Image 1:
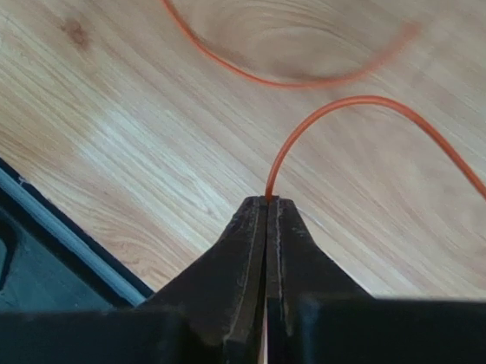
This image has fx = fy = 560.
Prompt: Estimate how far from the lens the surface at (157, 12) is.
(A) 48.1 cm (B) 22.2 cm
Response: B

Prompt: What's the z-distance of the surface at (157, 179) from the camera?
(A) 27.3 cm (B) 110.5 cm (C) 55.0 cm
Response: A

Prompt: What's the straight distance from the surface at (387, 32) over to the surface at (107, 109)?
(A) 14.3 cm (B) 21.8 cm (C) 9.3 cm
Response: A

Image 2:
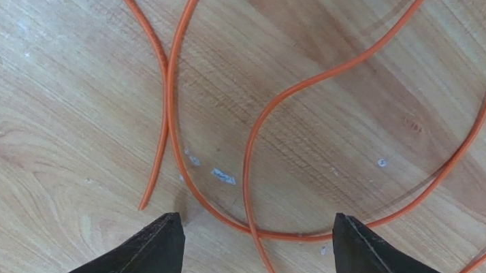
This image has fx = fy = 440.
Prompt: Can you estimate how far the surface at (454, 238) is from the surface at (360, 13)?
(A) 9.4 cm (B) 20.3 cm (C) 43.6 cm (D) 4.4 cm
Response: A

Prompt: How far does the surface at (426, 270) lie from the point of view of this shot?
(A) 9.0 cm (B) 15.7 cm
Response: A

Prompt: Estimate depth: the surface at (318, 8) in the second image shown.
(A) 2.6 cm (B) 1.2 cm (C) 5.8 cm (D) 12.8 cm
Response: D

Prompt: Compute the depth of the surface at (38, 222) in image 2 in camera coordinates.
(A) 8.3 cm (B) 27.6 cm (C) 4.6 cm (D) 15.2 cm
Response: D

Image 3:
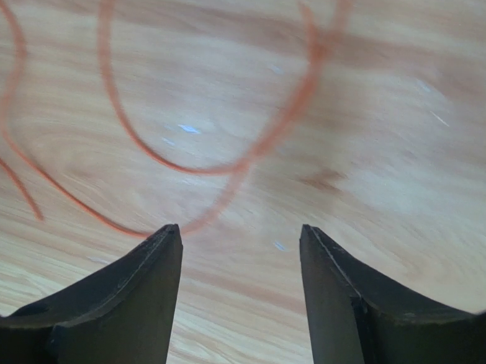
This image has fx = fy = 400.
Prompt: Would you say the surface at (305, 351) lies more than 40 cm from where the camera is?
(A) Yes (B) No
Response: B

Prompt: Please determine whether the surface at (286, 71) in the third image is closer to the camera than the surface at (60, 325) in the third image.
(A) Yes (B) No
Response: B

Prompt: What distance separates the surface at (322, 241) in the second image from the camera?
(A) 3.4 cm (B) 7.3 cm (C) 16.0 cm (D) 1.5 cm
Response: C

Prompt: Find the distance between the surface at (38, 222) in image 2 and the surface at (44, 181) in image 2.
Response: 1.7 cm

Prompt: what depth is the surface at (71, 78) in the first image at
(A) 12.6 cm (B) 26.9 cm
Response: B

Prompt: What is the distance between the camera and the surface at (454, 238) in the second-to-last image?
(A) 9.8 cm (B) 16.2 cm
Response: B

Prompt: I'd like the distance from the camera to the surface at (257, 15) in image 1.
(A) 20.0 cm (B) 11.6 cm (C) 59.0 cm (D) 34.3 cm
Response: A

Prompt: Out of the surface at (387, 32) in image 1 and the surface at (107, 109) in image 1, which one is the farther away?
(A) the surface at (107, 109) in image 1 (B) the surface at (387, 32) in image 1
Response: A

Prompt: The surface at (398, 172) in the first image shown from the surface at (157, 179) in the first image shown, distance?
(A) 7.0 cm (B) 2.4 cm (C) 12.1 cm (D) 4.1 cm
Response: C

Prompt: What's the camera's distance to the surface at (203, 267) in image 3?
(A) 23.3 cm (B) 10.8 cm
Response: A

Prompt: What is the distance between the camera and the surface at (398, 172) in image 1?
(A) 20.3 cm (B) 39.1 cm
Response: A

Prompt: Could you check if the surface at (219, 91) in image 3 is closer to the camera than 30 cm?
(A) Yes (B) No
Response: A

